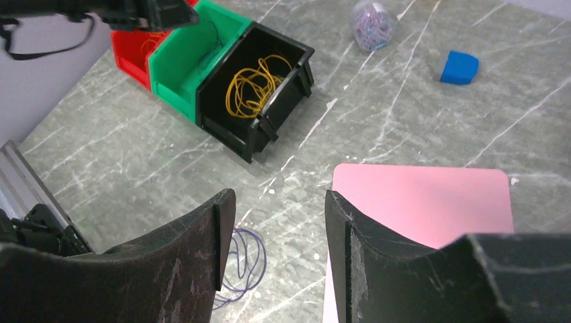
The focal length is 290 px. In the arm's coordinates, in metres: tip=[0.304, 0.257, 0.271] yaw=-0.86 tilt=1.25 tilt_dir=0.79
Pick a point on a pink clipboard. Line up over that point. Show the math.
Pink clipboard: pixel (439, 203)
Going straight down, the gripper lands at: (333, 243)
Error right in the image ~ 0.138 m
Error up in the image ~ 0.046 m
Image right, in the arm's axes = (cos(yaw), sin(yaw)) = (cos(-0.86), sin(-0.86)) = (0.652, -0.758)
Image up, in the arm's axes = (-sin(yaw), cos(yaw)) = (0.758, 0.652)
Move = error right * image right + error up * image up = 0.138 * (0.652, -0.758) + 0.046 * (0.758, 0.652) = (0.125, -0.075) m
Goal = tip + move = (0.304, 0.257) + (0.125, -0.075) = (0.429, 0.182) m
Distance to move = sqrt(0.125**2 + (-0.075)**2) = 0.146 m
Lined up already (within 0.02 m)? 0.146 >= 0.02, so no
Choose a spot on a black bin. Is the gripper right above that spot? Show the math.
Black bin: pixel (268, 44)
Going straight down, the gripper lands at: (333, 243)
Error right in the image ~ -0.084 m
Error up in the image ~ 0.303 m
Image right, in the arm's axes = (cos(yaw), sin(yaw)) = (cos(-0.86), sin(-0.86)) = (0.652, -0.758)
Image up, in the arm's axes = (-sin(yaw), cos(yaw)) = (0.758, 0.652)
Move = error right * image right + error up * image up = -0.084 * (0.652, -0.758) + 0.303 * (0.758, 0.652) = (0.175, 0.261) m
Goal = tip + move = (0.304, 0.257) + (0.175, 0.261) = (0.479, 0.518) m
Distance to move = sqrt(0.175**2 + 0.261**2) = 0.314 m
Lined up (within 0.02 m)? 0.314 >= 0.02, so no
